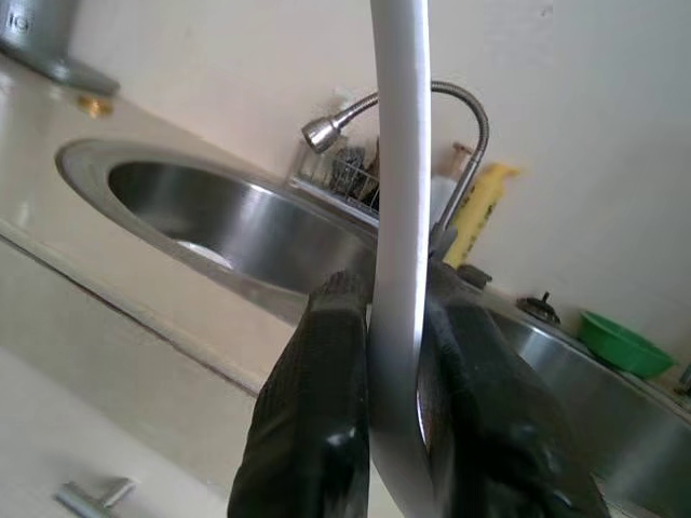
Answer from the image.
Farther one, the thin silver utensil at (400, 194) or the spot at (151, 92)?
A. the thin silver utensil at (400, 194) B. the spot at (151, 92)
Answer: B. the spot at (151, 92)
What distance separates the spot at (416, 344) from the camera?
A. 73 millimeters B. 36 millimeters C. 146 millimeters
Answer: A. 73 millimeters
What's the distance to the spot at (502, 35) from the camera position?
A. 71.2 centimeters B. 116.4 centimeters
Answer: A. 71.2 centimeters
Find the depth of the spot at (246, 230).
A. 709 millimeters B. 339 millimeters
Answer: A. 709 millimeters
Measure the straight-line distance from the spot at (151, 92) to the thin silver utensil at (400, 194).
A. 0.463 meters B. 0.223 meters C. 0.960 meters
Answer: C. 0.960 meters
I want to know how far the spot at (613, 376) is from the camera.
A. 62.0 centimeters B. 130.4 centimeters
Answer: A. 62.0 centimeters
